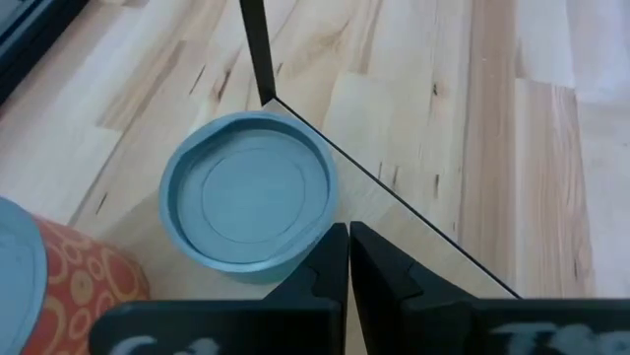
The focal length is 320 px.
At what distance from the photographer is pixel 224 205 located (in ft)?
0.396

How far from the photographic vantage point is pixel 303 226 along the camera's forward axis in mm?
116

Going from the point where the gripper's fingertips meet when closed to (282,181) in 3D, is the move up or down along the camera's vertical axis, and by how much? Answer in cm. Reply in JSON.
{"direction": "up", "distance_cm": 1.9}

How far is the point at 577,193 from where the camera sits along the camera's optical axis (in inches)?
7.97

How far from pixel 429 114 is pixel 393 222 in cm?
11.1

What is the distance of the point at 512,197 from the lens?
20.1 cm

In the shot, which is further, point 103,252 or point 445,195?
point 445,195

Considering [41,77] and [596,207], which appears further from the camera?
[41,77]

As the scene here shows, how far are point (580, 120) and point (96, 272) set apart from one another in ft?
0.974

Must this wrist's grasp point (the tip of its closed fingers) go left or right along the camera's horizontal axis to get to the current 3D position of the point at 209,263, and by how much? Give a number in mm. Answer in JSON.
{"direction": "left", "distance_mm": 45}

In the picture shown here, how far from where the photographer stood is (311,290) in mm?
62

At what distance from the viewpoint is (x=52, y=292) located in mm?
82

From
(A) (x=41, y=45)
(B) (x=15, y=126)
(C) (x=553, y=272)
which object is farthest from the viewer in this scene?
(A) (x=41, y=45)

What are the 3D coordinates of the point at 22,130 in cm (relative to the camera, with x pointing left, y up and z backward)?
(20.4, 3.4, -21.8)

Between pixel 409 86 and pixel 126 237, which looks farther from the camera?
pixel 409 86

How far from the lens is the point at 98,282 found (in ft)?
0.333

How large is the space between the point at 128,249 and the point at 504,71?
0.277 metres

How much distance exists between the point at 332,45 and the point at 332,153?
13.1 centimetres

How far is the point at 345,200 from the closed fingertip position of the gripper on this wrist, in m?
0.044

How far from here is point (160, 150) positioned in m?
0.213

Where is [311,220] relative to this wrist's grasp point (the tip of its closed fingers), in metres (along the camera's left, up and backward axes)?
(0.013, 0.005, -0.007)

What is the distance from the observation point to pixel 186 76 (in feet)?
0.787

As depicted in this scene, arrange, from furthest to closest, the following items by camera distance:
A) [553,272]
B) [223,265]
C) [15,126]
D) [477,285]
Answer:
[15,126], [553,272], [477,285], [223,265]

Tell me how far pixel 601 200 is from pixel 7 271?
0.290 m

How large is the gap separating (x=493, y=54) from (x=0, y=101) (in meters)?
0.370

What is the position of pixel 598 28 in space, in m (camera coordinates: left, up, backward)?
(-0.236, 0.128, -0.266)

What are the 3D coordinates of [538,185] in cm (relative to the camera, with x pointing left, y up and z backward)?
(-14.3, -0.3, -20.5)
